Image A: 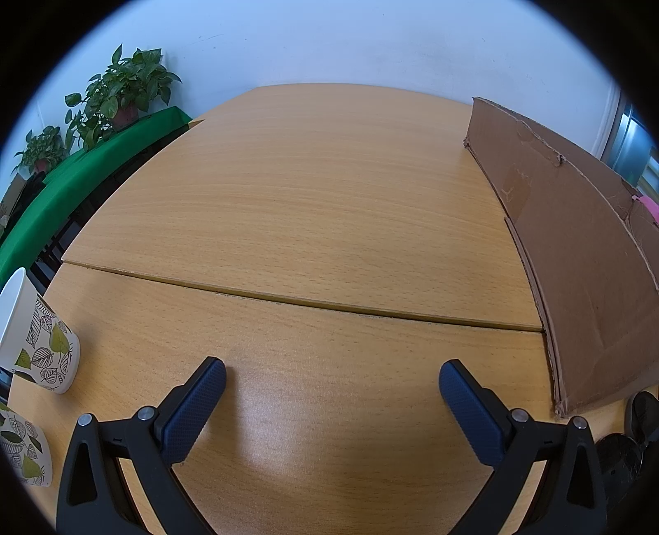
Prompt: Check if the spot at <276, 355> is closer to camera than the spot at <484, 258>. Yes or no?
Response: yes

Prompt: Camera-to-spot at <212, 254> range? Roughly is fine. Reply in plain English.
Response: It's about 16 cm away.

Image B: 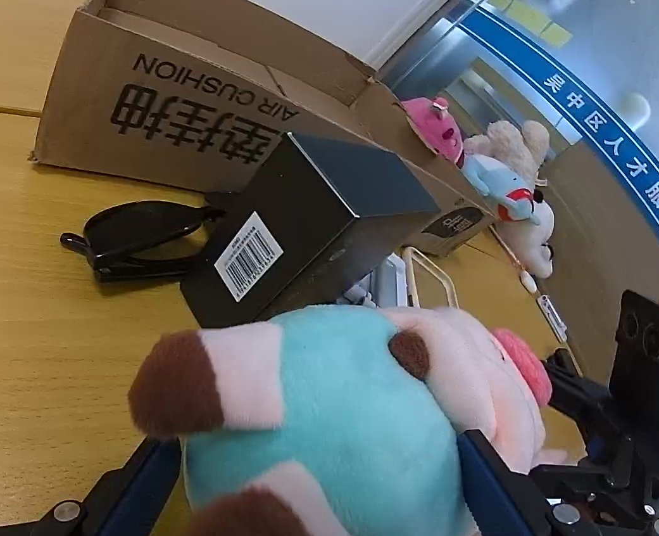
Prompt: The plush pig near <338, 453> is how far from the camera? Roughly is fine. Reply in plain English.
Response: Roughly 8 cm from the viewpoint.

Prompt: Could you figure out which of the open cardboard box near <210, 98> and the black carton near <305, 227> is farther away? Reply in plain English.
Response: That would be the open cardboard box.

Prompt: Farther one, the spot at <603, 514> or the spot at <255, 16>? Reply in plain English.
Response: Looks like the spot at <255, 16>.

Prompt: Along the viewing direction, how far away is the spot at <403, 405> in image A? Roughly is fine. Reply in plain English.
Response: Somewhere near 11 cm.

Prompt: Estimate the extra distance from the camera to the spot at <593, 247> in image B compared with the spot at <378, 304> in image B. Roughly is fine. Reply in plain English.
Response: by 49 cm

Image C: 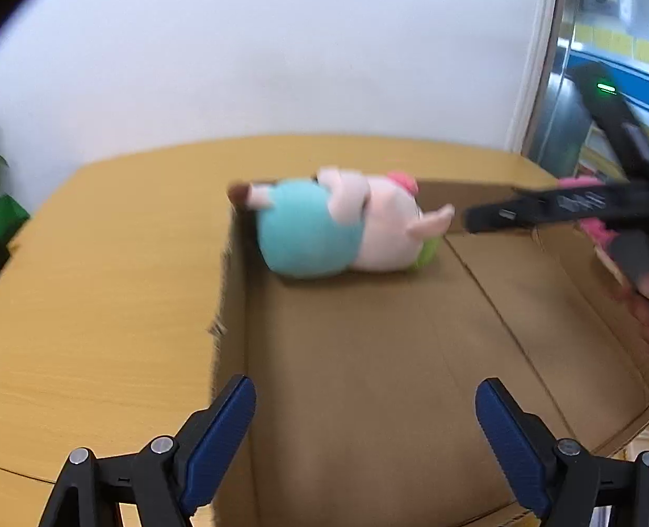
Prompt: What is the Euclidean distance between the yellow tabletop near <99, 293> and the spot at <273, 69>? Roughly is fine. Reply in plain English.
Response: About 63 cm apart.

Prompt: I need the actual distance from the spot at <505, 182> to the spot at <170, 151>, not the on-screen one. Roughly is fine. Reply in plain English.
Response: They're about 80 cm apart.

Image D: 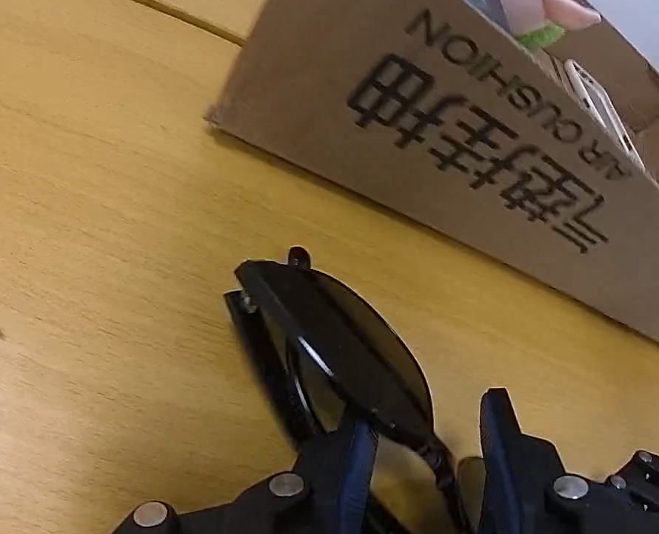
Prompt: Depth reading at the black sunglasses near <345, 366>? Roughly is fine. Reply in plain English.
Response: 11 cm from the camera.

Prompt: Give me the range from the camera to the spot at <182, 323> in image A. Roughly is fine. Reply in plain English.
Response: The spot at <182, 323> in image A sits about 13 cm away.

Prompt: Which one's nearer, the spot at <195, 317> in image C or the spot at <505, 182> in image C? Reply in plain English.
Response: The spot at <195, 317> in image C.

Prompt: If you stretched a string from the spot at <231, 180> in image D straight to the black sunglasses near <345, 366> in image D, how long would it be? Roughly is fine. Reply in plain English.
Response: Close to 8 cm.

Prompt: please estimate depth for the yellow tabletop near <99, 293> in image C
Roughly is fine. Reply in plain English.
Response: Maybe 31 cm.

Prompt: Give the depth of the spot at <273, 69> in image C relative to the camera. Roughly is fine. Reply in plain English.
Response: It's about 68 cm away.

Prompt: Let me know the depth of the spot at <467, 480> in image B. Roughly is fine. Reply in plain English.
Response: Somewhere near 9 cm.

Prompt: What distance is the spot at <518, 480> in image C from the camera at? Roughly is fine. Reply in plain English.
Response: The camera is 6 cm from the spot at <518, 480> in image C.

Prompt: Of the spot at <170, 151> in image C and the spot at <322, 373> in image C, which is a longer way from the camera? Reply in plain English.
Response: The spot at <170, 151> in image C is deeper.

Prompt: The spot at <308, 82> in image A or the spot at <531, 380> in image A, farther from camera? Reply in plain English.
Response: The spot at <308, 82> in image A is farther.

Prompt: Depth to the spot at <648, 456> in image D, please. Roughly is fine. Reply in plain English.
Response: 15 cm, roughly.

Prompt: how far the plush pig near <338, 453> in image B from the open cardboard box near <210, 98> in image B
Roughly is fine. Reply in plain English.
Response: They're about 17 cm apart.

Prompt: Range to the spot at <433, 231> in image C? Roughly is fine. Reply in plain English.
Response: Roughly 29 cm.

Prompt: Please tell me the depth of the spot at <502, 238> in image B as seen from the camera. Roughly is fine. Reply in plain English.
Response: Its depth is about 79 cm.

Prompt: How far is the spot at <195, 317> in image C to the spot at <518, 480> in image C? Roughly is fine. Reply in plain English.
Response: Approximately 29 cm.

